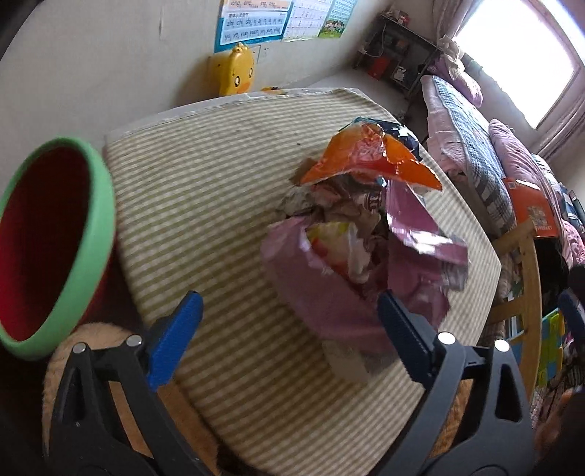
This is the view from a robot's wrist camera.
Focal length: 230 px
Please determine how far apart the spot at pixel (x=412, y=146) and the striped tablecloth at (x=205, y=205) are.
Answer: 286mm.
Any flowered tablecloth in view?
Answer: Nope.
